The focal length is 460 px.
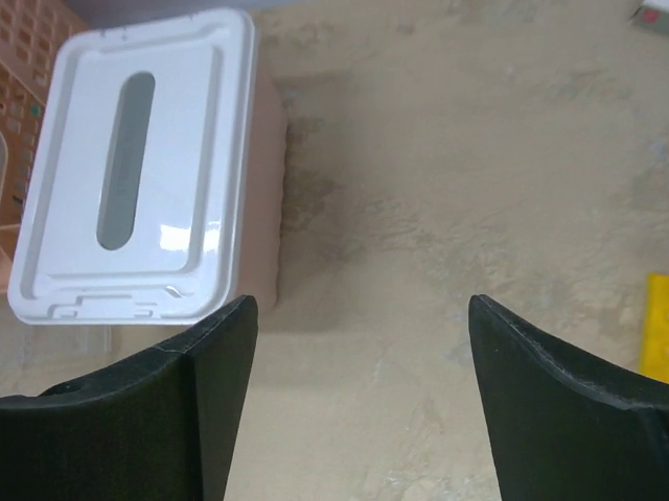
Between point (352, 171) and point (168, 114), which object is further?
point (352, 171)

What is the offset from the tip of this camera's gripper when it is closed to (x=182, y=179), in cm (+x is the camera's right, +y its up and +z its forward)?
(-13.4, 7.7, 23.5)

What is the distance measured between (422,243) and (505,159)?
0.409ft

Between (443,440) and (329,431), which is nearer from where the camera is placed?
(443,440)

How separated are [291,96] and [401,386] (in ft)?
1.205

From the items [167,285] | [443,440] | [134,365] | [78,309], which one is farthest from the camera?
[443,440]

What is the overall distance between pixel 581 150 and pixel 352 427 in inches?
14.25

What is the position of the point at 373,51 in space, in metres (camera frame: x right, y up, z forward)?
(0.048, 0.240, 0.548)

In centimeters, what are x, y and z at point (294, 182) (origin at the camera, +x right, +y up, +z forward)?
(-4.6, 7.9, 53.4)

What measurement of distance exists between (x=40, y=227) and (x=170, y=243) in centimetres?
14.4

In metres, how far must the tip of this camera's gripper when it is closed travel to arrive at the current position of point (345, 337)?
0.329

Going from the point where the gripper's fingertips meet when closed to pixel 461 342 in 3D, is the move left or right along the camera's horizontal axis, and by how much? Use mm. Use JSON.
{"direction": "right", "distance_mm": 115}

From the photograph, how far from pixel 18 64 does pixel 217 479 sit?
0.537 m

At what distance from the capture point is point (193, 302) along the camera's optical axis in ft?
1.162

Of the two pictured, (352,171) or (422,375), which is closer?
(422,375)

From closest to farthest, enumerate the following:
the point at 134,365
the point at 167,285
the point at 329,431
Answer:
1. the point at 134,365
2. the point at 167,285
3. the point at 329,431

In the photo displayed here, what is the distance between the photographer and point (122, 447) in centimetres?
7.0

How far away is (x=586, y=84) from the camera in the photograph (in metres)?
0.460

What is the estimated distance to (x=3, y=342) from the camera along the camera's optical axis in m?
0.600

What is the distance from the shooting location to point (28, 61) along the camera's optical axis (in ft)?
1.643

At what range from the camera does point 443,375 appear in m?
0.432

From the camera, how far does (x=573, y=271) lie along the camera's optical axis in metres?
0.419

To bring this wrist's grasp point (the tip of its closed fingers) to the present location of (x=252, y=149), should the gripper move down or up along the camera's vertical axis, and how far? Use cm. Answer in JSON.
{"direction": "up", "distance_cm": 10.9}

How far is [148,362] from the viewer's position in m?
0.093

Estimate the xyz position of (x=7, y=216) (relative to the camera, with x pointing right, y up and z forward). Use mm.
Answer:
(-373, 39, 543)

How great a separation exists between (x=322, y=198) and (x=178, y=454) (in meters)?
0.440

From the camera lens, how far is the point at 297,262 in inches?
19.97
